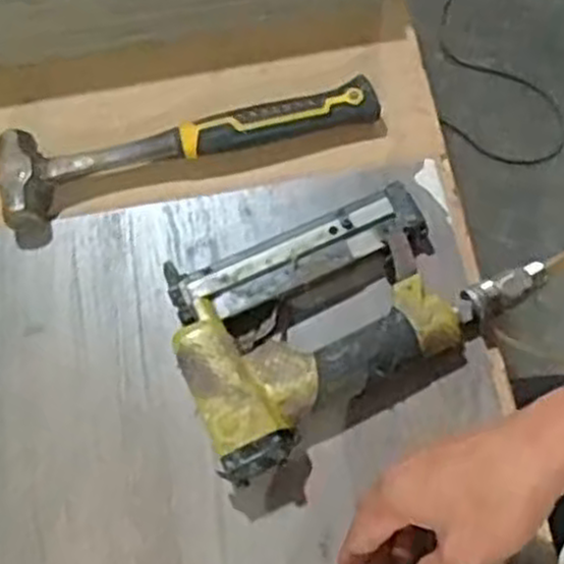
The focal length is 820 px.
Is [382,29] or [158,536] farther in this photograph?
[382,29]

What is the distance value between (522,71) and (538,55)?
0.187ft

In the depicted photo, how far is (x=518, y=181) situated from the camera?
5.327 feet

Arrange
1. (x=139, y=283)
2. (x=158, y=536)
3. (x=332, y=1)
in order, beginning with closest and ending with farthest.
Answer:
1. (x=158, y=536)
2. (x=139, y=283)
3. (x=332, y=1)

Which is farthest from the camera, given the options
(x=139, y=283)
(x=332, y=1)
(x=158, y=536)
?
(x=332, y=1)

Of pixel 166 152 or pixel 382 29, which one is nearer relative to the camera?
pixel 166 152

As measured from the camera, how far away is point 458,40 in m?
1.743

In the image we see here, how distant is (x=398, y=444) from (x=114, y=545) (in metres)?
0.189

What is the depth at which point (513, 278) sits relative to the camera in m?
0.534

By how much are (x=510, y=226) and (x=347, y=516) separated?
1157 mm

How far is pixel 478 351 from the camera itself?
1.797 ft

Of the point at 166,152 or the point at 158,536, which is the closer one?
the point at 158,536

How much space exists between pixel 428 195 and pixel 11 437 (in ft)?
1.089

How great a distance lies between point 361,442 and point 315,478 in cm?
3.7

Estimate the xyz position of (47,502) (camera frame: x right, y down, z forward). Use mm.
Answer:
(-149, 140, 526)

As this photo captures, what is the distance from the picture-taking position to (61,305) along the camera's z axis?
579 millimetres

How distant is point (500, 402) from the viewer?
21.06 inches

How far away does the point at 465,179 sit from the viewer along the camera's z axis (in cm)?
160.0

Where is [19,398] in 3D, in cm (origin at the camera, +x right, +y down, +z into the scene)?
(-17.6, 7.8, 55.5)

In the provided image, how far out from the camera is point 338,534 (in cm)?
50.7

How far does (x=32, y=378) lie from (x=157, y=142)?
7.49 inches

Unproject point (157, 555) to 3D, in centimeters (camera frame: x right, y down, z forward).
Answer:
(-7.7, 16.9, 51.1)

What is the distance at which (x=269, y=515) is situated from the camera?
0.513 metres
